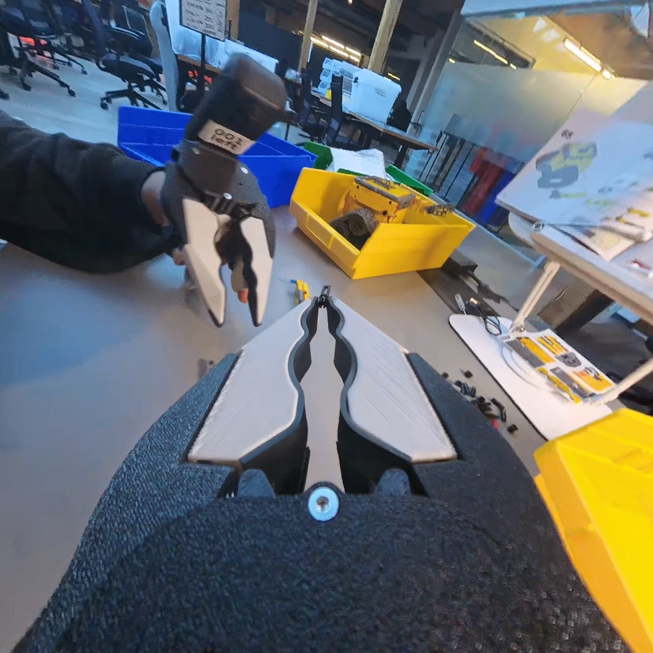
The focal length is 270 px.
Query: Please tell me whether the spot at 546,136 or the spot at 476,54 is farther from the camera.
Result: spot at 476,54
Query: what is distance of the spot at 183,33 to the camera
Answer in feet. Digits only.
Result: 6.3
Query: How far away does the spot at 482,134 sit from the point where this was shot in feet? Digits only.
Result: 14.2
Query: Quick one: the spot at 531,113 or the spot at 4,165, which is farther out from the camera?
Result: spot at 531,113
Query: How much distance lies between the spot at 4,165 and the spot at 512,72, point to point in feet? Digits only.
Result: 19.2
Query: Estimate the camera's range to the spot at 512,72. Answer in feet. Digits only.
Result: 12.8
